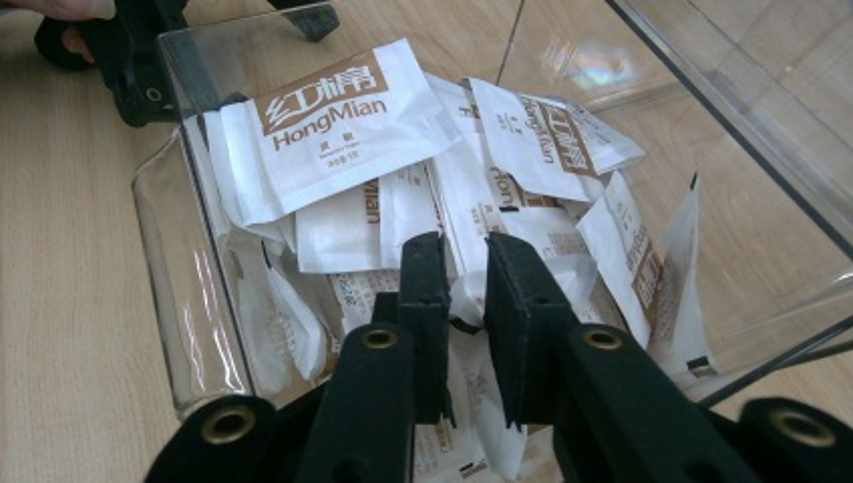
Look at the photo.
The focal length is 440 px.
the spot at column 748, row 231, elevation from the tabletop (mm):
0
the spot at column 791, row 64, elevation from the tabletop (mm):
30
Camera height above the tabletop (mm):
186
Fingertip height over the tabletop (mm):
86
